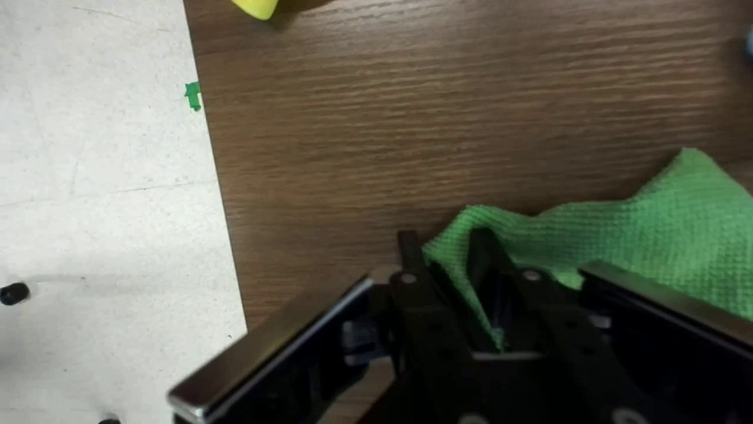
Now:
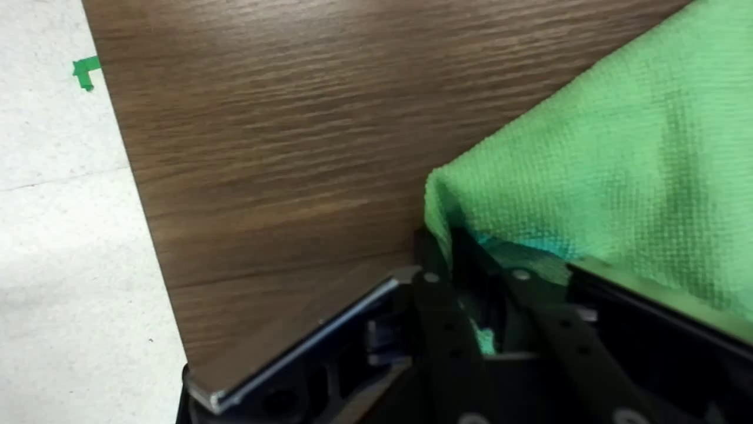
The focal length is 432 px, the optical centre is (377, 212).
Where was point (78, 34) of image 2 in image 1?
[191, 60]
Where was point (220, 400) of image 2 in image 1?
on the gripper
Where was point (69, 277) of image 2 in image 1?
[167, 271]
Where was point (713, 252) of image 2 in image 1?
out of view
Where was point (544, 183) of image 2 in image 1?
hidden
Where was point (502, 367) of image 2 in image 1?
on the gripper
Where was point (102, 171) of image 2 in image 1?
[201, 182]
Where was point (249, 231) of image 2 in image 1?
hidden
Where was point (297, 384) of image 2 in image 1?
on the gripper
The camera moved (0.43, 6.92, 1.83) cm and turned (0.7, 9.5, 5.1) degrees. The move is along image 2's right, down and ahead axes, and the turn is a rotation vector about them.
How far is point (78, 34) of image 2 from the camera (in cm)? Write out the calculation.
In image 1: (191, 60)
Lens distortion: small
With the camera's turn undone = (191, 60) rotated by (-0.7, -9.5, -5.1) degrees = (85, 74)
Shift in y = 74 - 34 = 40 px
Pixels from centre = 74 - 212 = -138 px
Depth = (focal length * move down - pixels from centre * move ahead) / shift = (432 * 6.92 - (-138) * 1.83) / 40 = (2989.44 - (-252.54)) / 40 = 3241.98 / 40 = 81.0 cm
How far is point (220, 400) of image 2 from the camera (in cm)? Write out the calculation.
In image 1: it moves with the camera, so can't triangulate
Depth by eye: about 8.1 cm
